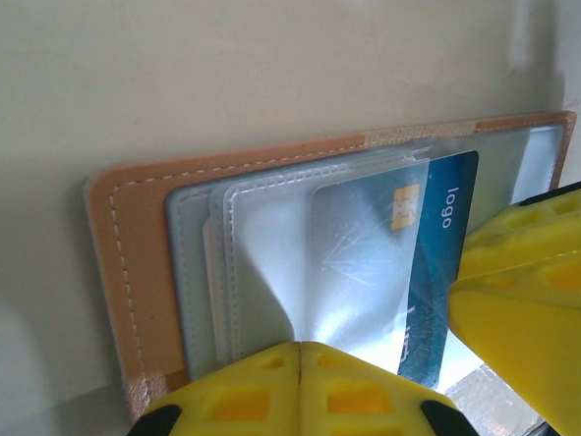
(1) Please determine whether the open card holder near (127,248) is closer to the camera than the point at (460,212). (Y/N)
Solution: Y
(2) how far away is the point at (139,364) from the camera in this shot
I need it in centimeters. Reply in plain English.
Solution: The camera is separated from the point at (139,364) by 7.9 cm.
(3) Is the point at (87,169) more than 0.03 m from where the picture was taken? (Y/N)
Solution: Y
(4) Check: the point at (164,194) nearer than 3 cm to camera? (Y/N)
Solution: N
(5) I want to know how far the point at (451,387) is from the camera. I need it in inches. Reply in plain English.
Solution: The point at (451,387) lies at roughly 6.9 in from the camera.
